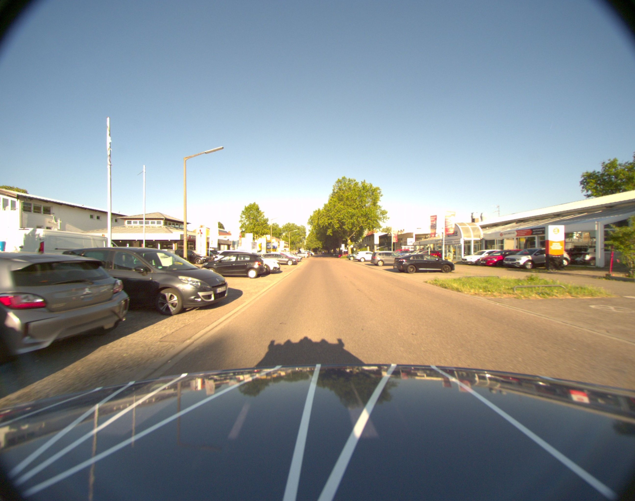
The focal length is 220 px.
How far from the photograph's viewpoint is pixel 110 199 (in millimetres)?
14630

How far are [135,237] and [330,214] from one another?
3434 cm

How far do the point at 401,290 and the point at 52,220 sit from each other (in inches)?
1726

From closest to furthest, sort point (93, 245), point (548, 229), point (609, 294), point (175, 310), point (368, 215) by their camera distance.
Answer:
1. point (175, 310)
2. point (609, 294)
3. point (93, 245)
4. point (548, 229)
5. point (368, 215)

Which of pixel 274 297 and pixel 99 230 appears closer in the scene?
pixel 274 297

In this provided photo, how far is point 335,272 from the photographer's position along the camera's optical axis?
16065 mm

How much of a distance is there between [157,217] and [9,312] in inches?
1461

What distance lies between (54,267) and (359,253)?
33.7 m

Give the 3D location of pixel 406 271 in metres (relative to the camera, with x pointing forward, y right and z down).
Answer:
(16.42, 6.47, 1.38)

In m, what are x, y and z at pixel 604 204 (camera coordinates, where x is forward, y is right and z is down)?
(19.94, 25.54, -4.30)

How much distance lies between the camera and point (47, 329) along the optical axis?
285 centimetres

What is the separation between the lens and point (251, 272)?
43.1 ft

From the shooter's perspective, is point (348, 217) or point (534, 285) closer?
point (534, 285)

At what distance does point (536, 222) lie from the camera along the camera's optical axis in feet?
72.4

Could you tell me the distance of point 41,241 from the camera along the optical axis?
11545 mm

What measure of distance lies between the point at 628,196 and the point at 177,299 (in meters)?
32.3

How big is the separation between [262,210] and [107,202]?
157 ft

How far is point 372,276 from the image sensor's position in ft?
45.0

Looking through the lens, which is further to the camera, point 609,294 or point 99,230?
point 99,230

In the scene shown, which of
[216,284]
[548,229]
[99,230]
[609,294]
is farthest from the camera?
[99,230]

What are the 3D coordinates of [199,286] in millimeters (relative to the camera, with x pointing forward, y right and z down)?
(5627, -3003, 832)

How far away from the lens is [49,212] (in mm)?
34943

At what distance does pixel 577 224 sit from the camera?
55.3 ft
